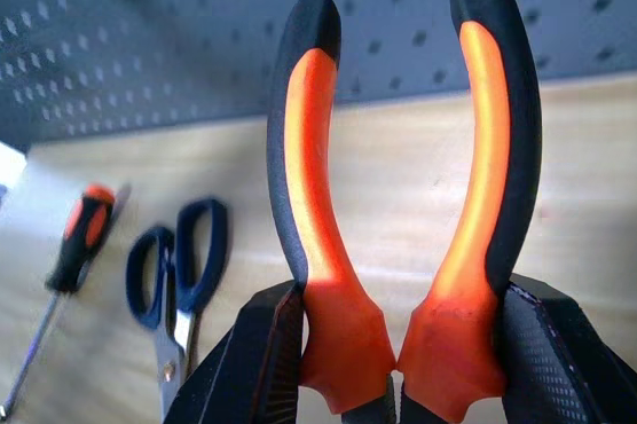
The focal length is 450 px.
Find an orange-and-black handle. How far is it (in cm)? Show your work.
Pixel: (87, 225)
Endpoints: (60, 292), (103, 186)
Size in the image = √((103 - 60)² + (292 - 186)²) = 114 px
Real size ≈ 8.8 cm
Depth = focal length × real size / size in the image = 450 × 8.8 / 114 = 34.7 cm
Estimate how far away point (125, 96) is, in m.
0.363
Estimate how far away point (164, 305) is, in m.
0.274
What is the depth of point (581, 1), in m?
0.176
